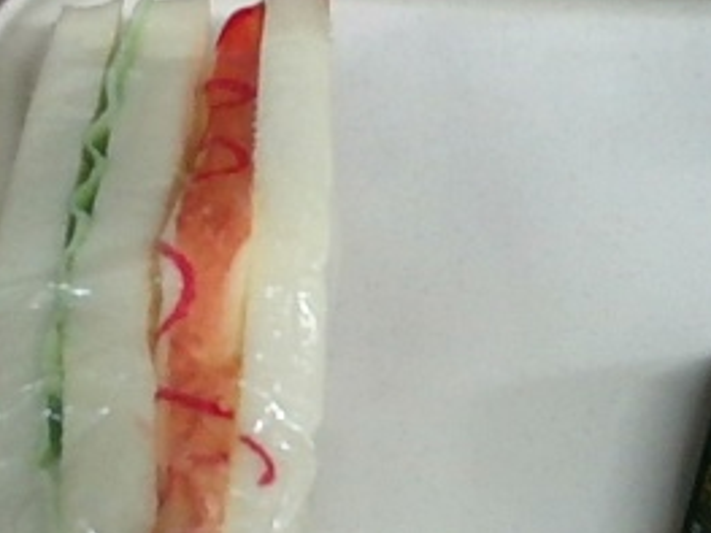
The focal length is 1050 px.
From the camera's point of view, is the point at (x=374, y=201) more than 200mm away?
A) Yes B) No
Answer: A
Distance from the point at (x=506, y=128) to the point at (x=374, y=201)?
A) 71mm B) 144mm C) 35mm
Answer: C
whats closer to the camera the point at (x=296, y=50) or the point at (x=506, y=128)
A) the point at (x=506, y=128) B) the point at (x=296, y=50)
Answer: B
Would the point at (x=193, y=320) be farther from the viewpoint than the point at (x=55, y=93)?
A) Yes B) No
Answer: B
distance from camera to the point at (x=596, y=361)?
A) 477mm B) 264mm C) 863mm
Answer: B
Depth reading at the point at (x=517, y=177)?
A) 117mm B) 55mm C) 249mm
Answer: C
